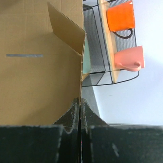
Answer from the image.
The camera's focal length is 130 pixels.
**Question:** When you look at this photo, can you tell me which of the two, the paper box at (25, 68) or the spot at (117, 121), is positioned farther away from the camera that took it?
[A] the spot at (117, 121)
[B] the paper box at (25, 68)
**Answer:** A

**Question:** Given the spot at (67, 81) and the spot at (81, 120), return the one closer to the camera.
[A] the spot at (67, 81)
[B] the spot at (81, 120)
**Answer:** B

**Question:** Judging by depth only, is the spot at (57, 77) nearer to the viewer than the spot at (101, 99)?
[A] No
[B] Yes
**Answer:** B

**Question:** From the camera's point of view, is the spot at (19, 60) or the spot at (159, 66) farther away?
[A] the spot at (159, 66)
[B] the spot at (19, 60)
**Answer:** A

